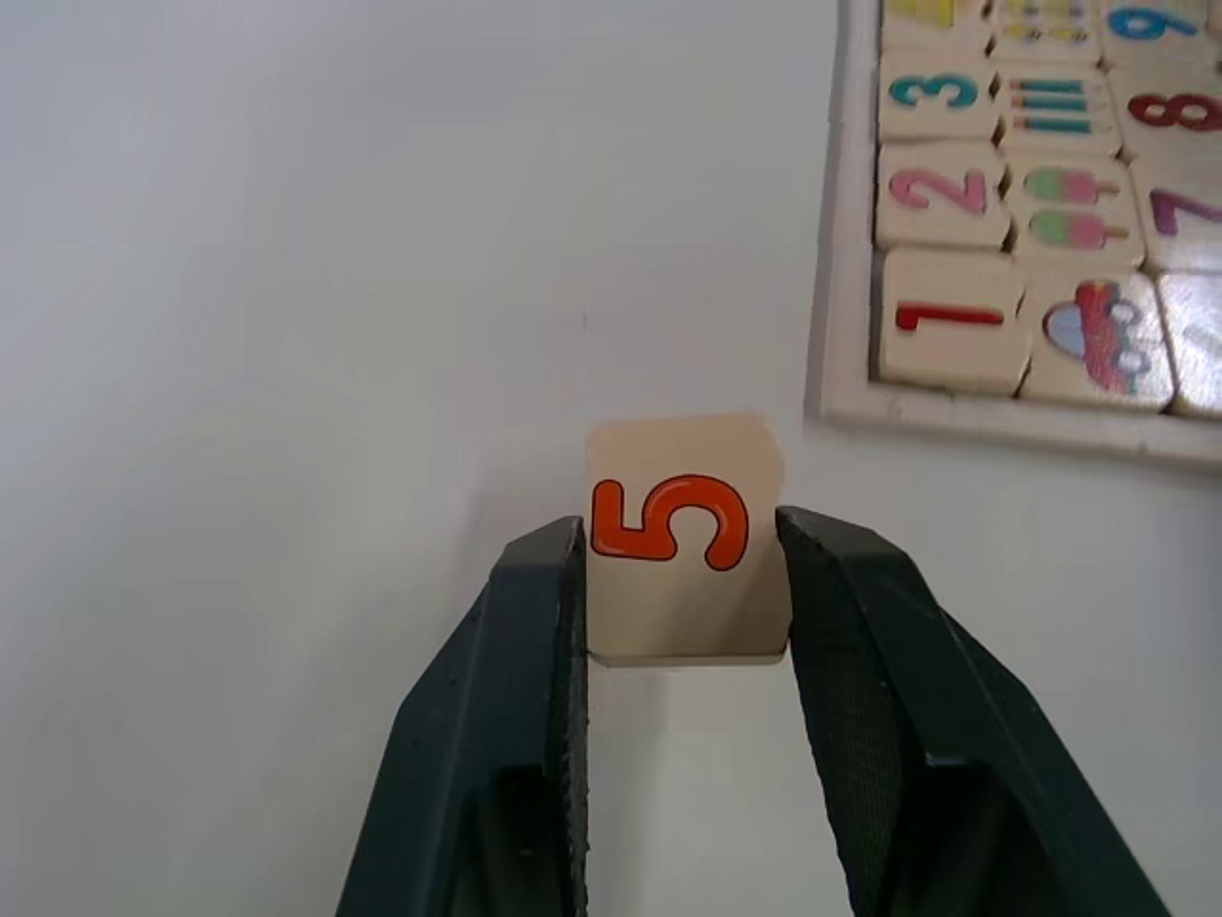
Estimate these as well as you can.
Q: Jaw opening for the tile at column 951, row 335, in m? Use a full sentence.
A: The tile at column 951, row 335 measures 0.027 m across.
